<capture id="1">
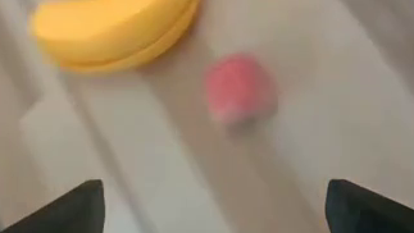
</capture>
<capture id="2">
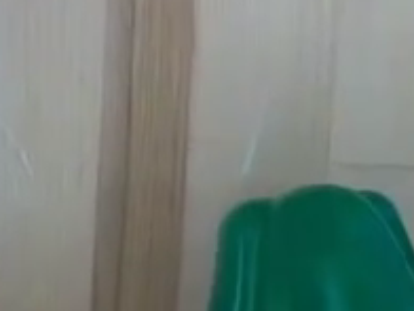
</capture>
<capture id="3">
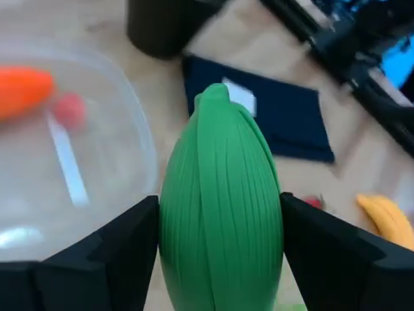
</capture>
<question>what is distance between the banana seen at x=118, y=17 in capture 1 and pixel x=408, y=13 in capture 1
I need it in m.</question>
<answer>Approx. 0.110 metres.</answer>
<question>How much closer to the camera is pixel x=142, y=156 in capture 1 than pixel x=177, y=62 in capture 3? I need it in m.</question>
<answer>0.152 metres.</answer>
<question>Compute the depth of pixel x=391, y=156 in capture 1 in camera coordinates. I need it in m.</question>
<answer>Approx. 0.160 metres.</answer>
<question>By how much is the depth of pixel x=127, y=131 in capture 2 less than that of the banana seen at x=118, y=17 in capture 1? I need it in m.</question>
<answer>0.042 metres.</answer>
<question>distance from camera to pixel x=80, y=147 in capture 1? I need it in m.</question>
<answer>Approx. 0.224 metres.</answer>
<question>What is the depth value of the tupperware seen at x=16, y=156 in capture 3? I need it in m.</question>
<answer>Approx. 0.214 metres.</answer>
